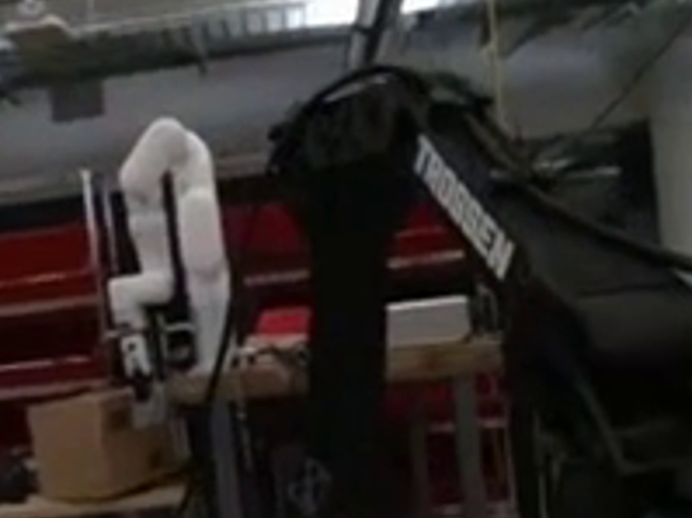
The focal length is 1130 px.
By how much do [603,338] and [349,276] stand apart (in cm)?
24.1

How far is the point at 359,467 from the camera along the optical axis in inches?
28.02

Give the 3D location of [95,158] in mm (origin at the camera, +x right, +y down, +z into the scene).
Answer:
(-1128, -453, 5026)

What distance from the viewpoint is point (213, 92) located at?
5172 millimetres

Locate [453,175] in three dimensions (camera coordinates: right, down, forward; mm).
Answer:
(49, -39, 568)

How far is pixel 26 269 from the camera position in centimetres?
373.5

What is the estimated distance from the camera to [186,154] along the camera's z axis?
9.429 ft

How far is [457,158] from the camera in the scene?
0.579 meters

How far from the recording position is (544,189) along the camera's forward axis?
57.7cm

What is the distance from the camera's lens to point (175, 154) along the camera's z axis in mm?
2878

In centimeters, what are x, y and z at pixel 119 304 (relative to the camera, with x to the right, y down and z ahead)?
(-58.4, 11.4, 285.7)

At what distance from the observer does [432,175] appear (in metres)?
0.586

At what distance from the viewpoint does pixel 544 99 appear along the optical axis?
17.175 ft
